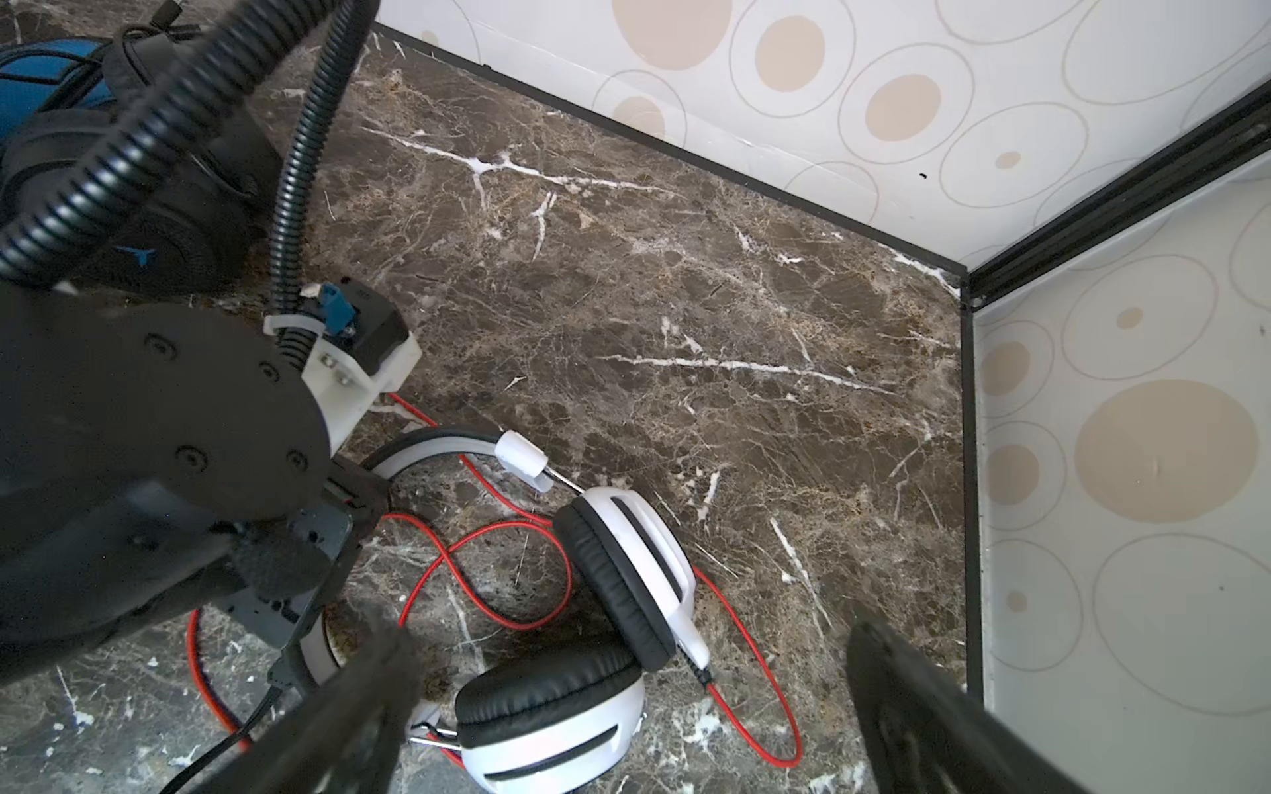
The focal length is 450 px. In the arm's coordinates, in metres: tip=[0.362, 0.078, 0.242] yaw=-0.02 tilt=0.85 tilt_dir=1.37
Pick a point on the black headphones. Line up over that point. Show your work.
Black headphones: pixel (179, 252)
Where the gripper would land: (563, 596)
Offset right in the picture ≈ -0.244 m
Offset up in the picture ≈ 0.188 m
Picture right, in the arm's axes = (cos(yaw), sin(yaw)) = (cos(-0.02), sin(-0.02)) = (1.000, -0.020)
Picture up, in the arm's axes = (-sin(yaw), cos(yaw)) = (0.020, 1.000)
Move = offset right × picture right + offset up × picture up = -0.244 × (1.000, -0.020) + 0.188 × (0.020, 1.000) = (-0.240, 0.193) m
New position = tip + move = (0.362, 0.078) + (-0.240, 0.193) = (0.122, 0.271) m
Distance to move = √((-0.240)² + 0.193²) = 0.308 m
Lined up to begin with (within 0.02 m)? 0.308 ≥ 0.02, so no
